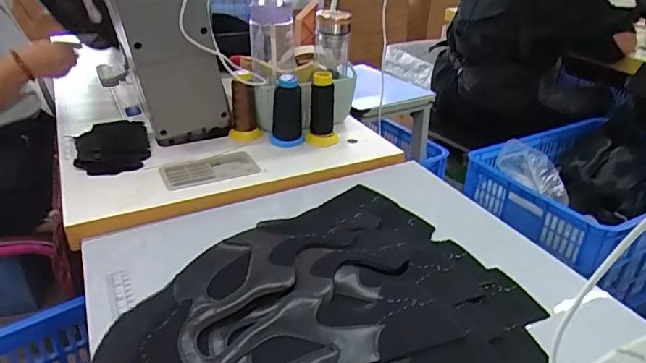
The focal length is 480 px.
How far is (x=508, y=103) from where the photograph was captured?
1.619m

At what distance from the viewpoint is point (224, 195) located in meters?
0.713

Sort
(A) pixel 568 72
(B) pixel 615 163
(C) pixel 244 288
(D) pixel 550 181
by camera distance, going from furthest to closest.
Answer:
(A) pixel 568 72, (B) pixel 615 163, (D) pixel 550 181, (C) pixel 244 288

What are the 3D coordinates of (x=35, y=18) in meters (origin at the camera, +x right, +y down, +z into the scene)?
(-0.719, -0.408, 1.190)

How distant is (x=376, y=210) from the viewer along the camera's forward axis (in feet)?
2.260

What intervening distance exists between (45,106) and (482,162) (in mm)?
1111

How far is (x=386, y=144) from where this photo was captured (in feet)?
2.859

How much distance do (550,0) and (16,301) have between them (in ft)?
5.608

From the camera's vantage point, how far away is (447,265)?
577mm

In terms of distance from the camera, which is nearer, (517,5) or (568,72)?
(517,5)

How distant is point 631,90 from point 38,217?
5.397 feet

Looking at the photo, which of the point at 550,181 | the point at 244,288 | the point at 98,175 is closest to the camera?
the point at 244,288

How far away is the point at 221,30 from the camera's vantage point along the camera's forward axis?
1.252 m

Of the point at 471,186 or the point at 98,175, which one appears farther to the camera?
the point at 471,186

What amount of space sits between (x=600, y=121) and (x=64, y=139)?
1.477m

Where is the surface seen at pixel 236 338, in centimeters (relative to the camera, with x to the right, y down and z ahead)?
(-8.3, 15.0, 45.5)

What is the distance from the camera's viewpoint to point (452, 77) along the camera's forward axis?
165.5 centimetres

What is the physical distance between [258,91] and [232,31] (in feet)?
1.529

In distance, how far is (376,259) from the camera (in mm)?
557

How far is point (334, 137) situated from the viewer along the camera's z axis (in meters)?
0.887

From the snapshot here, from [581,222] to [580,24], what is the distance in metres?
0.901

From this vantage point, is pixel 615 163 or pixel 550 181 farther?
pixel 615 163

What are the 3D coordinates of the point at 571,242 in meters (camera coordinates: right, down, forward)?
(0.537, 0.132, 1.028)
